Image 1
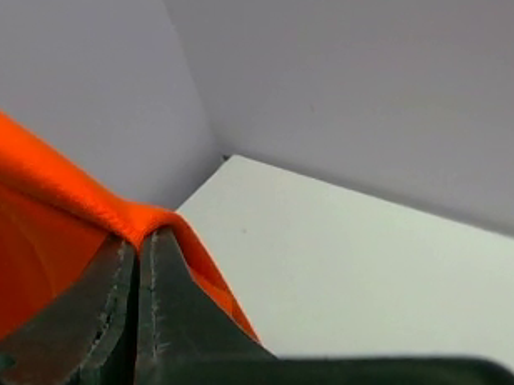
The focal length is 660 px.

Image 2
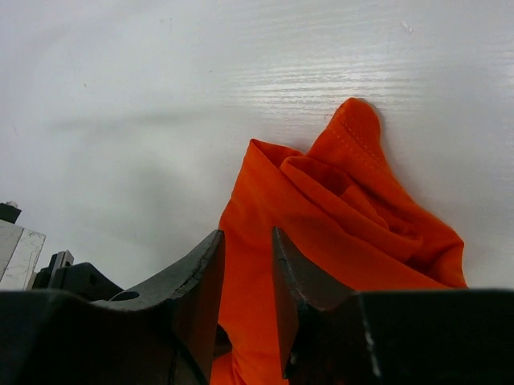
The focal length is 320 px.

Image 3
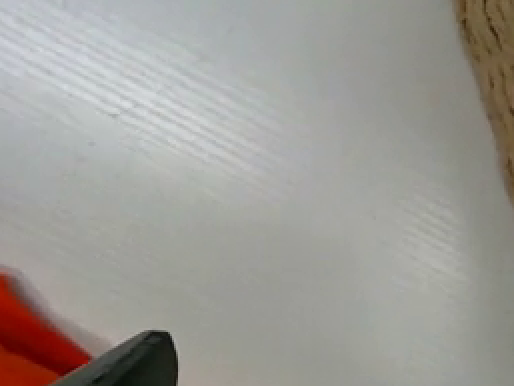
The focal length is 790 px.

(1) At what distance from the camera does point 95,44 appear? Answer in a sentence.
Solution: I'd estimate 38.7 centimetres.
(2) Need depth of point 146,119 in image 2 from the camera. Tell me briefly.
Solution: Estimated at 27.1 centimetres.
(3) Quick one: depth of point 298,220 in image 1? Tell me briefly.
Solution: Roughly 93.5 centimetres.
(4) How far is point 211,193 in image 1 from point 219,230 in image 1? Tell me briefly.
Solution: Somewhere around 8.6 centimetres.
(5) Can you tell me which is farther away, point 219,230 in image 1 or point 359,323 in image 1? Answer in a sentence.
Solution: Point 219,230 in image 1 is more distant.
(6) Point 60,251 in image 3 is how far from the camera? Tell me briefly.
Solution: Close to 38.6 centimetres.
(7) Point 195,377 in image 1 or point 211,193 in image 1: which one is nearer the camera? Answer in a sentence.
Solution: Point 195,377 in image 1 sits closer.
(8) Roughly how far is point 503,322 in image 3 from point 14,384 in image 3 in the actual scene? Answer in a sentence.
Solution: It comes to 21.5 centimetres.
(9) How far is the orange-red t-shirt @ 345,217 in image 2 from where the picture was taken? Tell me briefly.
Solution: Estimated at 16.4 centimetres.
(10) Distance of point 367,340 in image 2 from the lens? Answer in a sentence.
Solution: It's 3.1 centimetres away.
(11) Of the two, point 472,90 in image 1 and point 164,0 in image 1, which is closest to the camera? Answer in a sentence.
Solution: That would be point 472,90 in image 1.
